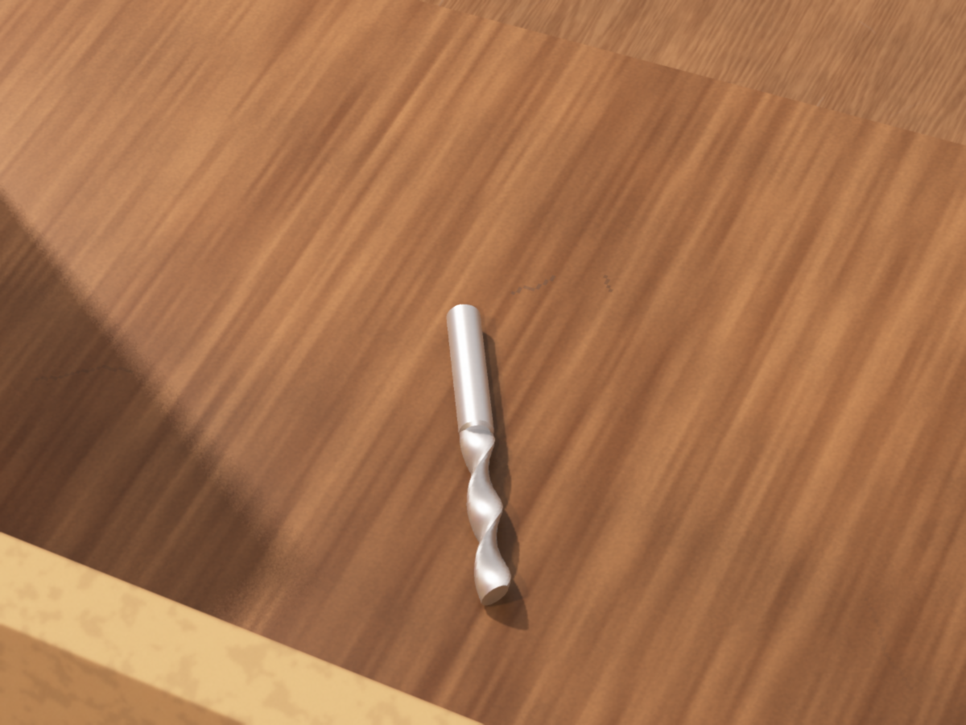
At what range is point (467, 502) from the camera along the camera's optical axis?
0.53m

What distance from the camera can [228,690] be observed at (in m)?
0.23

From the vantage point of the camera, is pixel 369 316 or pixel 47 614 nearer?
pixel 47 614

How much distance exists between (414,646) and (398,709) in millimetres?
284

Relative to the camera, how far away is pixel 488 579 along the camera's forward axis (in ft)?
1.70

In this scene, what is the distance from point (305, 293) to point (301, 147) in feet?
0.14

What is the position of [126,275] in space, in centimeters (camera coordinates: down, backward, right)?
(-1.7, -57.7, -6.8)

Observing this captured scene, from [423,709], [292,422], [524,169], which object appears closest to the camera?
[423,709]

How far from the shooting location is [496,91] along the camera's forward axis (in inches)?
24.04

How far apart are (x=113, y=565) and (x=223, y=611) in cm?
2.3

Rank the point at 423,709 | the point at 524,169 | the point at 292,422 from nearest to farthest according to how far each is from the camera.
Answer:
the point at 423,709 → the point at 292,422 → the point at 524,169

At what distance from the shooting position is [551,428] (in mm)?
547

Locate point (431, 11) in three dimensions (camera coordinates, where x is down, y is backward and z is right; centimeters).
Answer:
(-7.3, -62.9, -1.1)

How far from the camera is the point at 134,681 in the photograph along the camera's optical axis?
23.2cm

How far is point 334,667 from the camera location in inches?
9.14

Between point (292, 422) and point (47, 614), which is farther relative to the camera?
point (292, 422)

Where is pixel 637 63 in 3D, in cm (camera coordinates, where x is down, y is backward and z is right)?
(-6.1, -61.5, 3.2)

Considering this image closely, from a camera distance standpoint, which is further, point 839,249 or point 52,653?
point 839,249

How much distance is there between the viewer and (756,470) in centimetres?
53.8

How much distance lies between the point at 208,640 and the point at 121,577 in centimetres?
29.4

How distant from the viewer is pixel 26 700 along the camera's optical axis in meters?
0.24

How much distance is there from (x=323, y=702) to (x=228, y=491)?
0.31 meters
